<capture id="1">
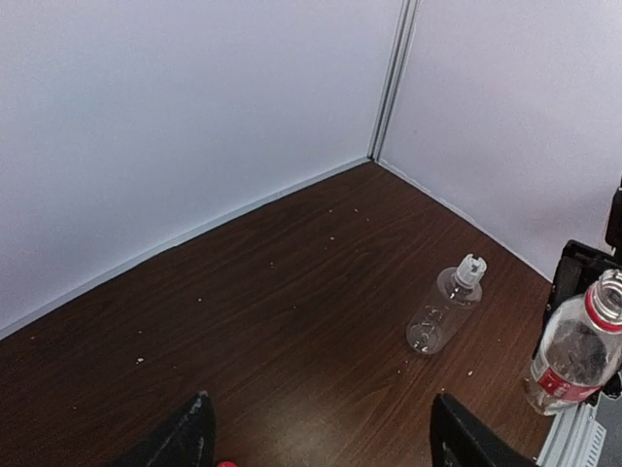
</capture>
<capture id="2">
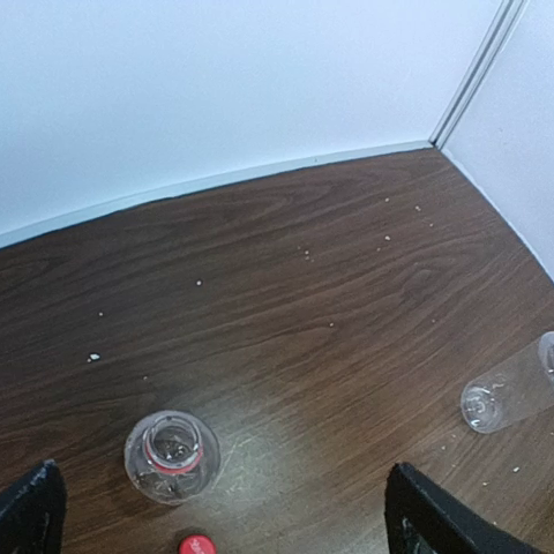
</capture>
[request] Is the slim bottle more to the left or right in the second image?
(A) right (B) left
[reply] A
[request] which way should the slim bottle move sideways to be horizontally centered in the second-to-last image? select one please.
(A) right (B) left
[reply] B
